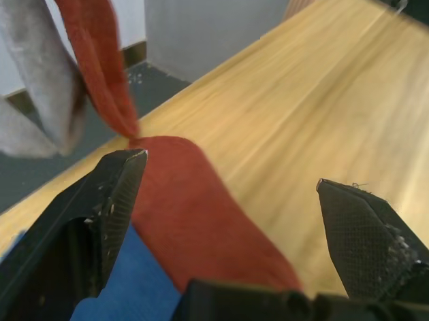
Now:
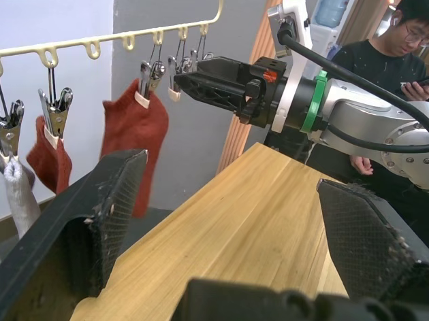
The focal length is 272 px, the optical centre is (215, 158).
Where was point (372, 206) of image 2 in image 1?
on the gripper
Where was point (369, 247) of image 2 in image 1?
on the gripper
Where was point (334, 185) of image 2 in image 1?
on the gripper
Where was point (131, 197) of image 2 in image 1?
on the gripper
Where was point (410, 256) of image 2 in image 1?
on the gripper
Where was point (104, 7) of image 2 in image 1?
out of view
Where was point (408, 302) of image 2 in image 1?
on the gripper
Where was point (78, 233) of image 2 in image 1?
on the gripper
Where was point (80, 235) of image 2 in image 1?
on the gripper
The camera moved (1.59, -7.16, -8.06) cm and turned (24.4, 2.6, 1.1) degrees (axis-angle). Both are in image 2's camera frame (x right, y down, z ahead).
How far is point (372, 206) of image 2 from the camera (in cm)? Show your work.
In image 1: it moves with the camera, so can't triangulate
Depth by eye ≈ 7.6 cm
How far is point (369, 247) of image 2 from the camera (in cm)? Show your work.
In image 1: it moves with the camera, so can't triangulate
Depth by eye ≈ 7.3 cm
